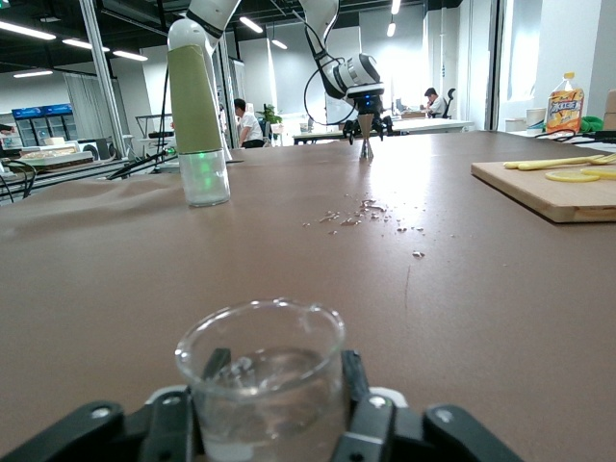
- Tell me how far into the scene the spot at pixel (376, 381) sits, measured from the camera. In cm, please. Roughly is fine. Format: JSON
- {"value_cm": 17}
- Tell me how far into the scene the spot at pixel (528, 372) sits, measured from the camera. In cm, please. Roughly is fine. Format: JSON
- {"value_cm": 17}
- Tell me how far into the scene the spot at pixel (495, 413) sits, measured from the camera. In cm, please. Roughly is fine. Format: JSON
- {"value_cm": 15}
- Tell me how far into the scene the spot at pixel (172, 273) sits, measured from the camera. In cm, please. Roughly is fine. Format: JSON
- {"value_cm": 32}
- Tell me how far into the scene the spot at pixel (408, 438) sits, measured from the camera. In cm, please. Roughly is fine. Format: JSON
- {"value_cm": 10}
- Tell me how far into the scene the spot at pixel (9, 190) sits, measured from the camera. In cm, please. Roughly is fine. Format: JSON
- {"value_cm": 134}
